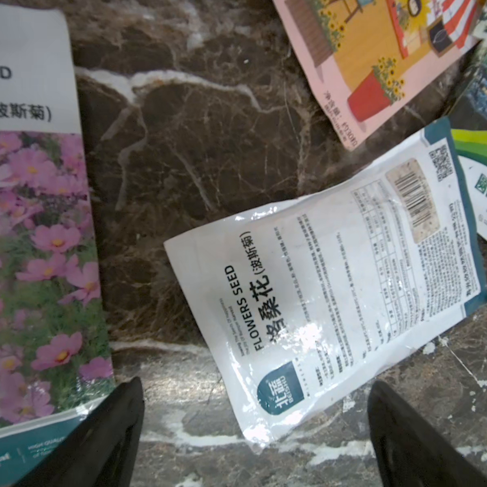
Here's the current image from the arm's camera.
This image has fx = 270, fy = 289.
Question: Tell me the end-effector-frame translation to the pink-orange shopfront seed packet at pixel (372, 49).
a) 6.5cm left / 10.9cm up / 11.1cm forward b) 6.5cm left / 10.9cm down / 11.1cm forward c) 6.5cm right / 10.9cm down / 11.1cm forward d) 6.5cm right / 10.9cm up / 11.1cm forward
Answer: d) 6.5cm right / 10.9cm up / 11.1cm forward

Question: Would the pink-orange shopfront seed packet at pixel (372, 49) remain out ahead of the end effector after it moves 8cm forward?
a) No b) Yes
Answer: b) Yes

